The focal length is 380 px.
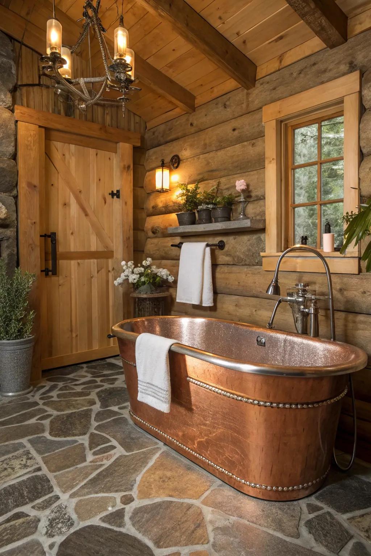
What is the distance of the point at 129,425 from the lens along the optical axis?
2.46 m

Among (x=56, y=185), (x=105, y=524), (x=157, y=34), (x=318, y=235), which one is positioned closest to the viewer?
(x=105, y=524)

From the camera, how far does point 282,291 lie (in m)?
2.63

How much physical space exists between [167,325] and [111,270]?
1378 mm

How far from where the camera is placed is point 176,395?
1.98m

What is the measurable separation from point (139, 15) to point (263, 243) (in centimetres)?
196

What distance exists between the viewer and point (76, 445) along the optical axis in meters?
2.20

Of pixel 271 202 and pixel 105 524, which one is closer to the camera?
pixel 105 524

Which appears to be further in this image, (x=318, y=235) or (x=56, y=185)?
(x=56, y=185)

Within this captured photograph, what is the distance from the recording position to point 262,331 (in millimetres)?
2365

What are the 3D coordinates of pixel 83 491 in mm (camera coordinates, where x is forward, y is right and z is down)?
(1769, -472, 992)

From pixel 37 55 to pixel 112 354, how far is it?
9.46 feet

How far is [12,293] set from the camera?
296 cm

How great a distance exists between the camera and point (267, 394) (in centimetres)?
159

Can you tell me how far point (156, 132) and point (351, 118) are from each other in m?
2.21

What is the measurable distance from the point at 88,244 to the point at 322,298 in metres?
2.44

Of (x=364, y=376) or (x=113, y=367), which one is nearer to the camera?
(x=364, y=376)

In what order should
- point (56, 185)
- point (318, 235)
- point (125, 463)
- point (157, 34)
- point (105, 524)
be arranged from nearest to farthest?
point (105, 524), point (125, 463), point (318, 235), point (157, 34), point (56, 185)

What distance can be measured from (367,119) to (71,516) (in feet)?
8.11

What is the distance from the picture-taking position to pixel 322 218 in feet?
8.25

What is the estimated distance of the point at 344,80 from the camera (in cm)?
223

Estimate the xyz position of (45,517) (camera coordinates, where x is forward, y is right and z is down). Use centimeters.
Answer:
(160, -59, 101)

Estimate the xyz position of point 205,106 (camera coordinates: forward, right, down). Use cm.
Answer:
(329, 18, -148)
